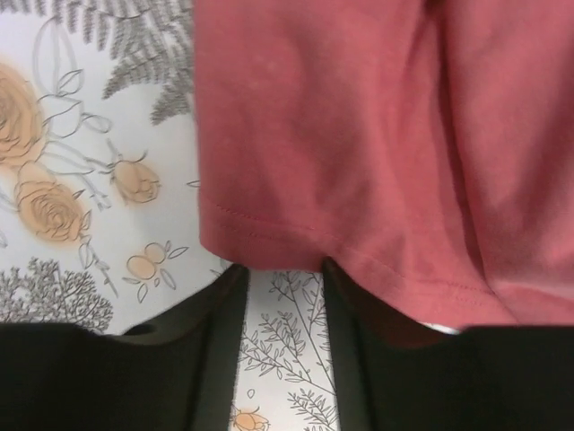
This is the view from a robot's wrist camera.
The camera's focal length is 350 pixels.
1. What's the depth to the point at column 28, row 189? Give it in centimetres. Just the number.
14.1
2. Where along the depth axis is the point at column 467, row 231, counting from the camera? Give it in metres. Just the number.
0.138
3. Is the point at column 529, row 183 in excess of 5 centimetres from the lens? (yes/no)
yes
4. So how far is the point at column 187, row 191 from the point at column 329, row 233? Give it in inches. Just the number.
2.3
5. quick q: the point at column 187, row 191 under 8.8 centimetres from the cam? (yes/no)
no
